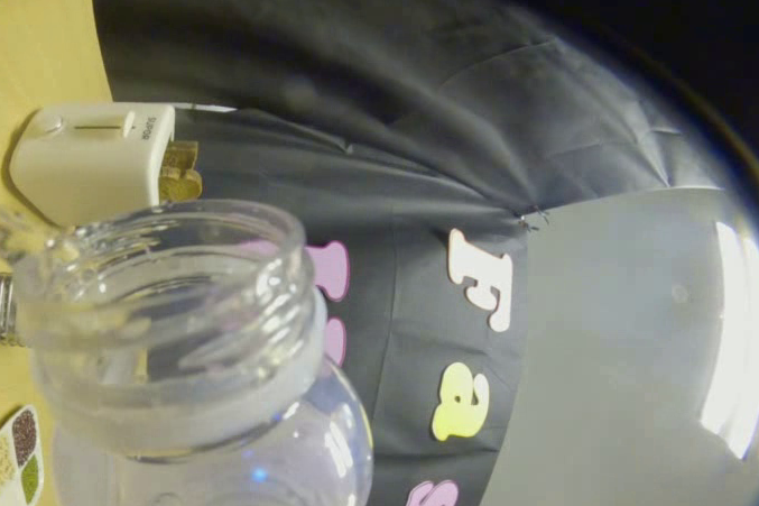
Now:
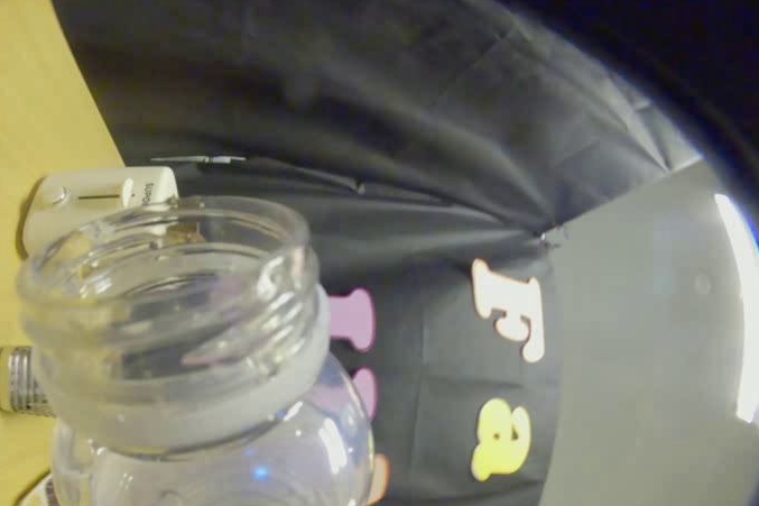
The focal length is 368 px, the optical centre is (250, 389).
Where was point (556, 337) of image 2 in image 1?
[523, 311]
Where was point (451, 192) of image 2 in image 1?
[439, 164]
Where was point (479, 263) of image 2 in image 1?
[456, 232]
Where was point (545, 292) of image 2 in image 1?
[517, 268]
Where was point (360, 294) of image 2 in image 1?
[336, 247]
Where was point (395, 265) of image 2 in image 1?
[374, 223]
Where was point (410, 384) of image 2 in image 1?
[379, 337]
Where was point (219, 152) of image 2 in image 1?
[213, 101]
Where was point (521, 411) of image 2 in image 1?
[482, 377]
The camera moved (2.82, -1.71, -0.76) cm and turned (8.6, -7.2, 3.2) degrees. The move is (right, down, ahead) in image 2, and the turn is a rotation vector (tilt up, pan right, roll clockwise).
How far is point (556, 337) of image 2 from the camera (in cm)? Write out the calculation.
Match in image 1: (523, 311)
Lens distortion: too large to triangulate
Depth ≈ 102.3 cm
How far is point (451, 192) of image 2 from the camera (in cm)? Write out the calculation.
Match in image 1: (439, 164)
Lens distortion: too large to triangulate
Depth ≈ 90.6 cm
